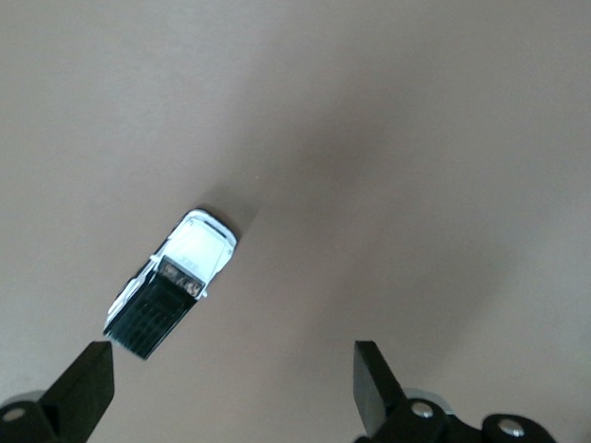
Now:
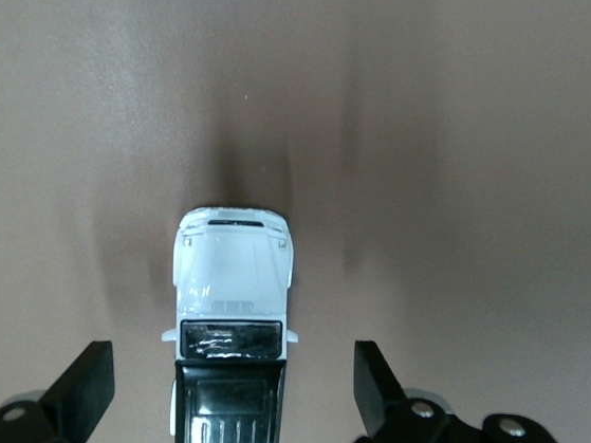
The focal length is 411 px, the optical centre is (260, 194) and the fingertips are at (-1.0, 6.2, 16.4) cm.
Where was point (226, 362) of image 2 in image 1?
[171, 284]
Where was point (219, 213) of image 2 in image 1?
[211, 220]
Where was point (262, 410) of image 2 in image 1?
[173, 314]
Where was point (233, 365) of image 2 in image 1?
[174, 287]
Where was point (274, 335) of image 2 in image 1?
[198, 287]
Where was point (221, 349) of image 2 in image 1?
[173, 278]
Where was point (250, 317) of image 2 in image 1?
[193, 273]
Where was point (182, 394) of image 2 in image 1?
[144, 287]
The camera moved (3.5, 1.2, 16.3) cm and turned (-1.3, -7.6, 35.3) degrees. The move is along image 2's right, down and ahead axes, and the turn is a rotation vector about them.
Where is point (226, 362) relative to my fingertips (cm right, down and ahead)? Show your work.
Same point in image 1: (171, 284)
Lens distortion: small
With the camera's turn undone = (171, 284) rotated by (1.3, 7.6, -35.3) degrees = (288, 292)
Shift in y = 292 - 362 = -70 px
Pixels from centre = 292 - 194 = 98 px
Depth = (focal length × move down - pixels from centre × move ahead) / shift = (411 × 1.2 - 98 × 16.3) / (-70) = (493.2 - 1597.4) / (-70) = -1104.2 / (-70) = 15.8 cm
Right of the camera = (x - centre x) × depth / focal length = (226 - 260) × 15.8 / 411 = -1.3 cm
Down from the camera = (y - centre y) × depth / focal length = (362 - 194) × 15.8 / 411 = 6.5 cm
Offset = (right, down, depth) - fingertips = (-1.3, 6.5, 15.8) - (-1.0, 6.2, 16.4) = (-0.3, 0.3, -0.6) cm
Between the fingers? yes
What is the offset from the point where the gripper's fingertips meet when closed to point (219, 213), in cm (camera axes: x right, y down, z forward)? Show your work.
Same point in image 1: (211, 220)
Lens distortion: small
With the camera's turn undone = (211, 220) rotated by (1.3, 7.6, -35.3) degrees = (283, 218)
Shift in x = 283 - 219 = 64 px
Pixels from centre = 283 - 260 = 23 px
Depth = (focal length × move right - pixels from centre × move ahead) / shift = (411 × 3.5 - 23 × 16.3) / 64 = (1438.5 - 374.9) / 64 = 1063.6 / 64 = 16.6 cm
Right of the camera = (x - centre x) × depth / focal length = (219 - 260) × 16.6 / 411 = -1.7 cm
Down from the camera = (y - centre y) × depth / focal length = (213 - 194) × 16.6 / 411 = 0.8 cm
Offset = (right, down, depth) - fingertips = (-1.7, 0.8, 16.6) - (-1.0, 6.2, 16.4) = (-0.7, -5.4, 0.2) cm
Between the fingers? no
